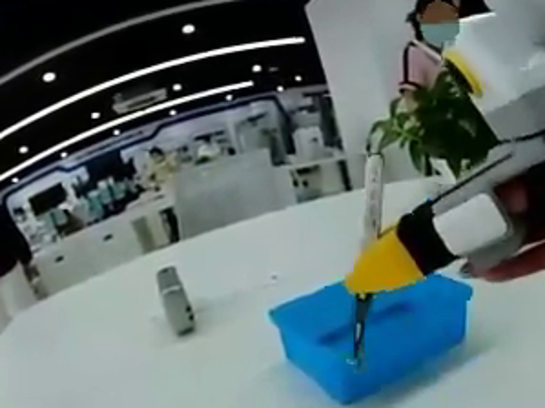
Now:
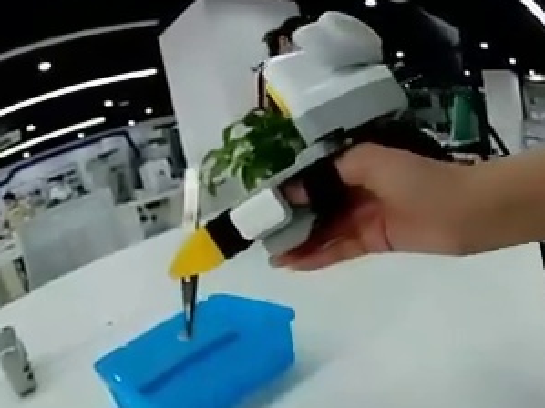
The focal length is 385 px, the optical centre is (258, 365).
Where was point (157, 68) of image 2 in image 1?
[306, 36]
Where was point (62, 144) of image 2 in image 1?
[210, 105]
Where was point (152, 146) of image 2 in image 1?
[302, 113]
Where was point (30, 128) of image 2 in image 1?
[176, 87]
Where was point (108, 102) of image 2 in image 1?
[256, 67]
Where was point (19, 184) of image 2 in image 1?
[165, 140]
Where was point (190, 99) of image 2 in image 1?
[340, 69]
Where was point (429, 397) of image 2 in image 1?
out of view
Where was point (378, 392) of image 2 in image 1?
[540, 383]
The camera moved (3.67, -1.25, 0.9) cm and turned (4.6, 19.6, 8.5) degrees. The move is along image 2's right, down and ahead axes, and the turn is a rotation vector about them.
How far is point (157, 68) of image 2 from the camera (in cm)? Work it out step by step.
In image 1: (306, 36)
Lens distortion: too large to triangulate
Depth ≈ 384.3 cm
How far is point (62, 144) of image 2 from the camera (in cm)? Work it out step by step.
In image 1: (210, 105)
Lens distortion: too large to triangulate
Depth ≈ 412.5 cm
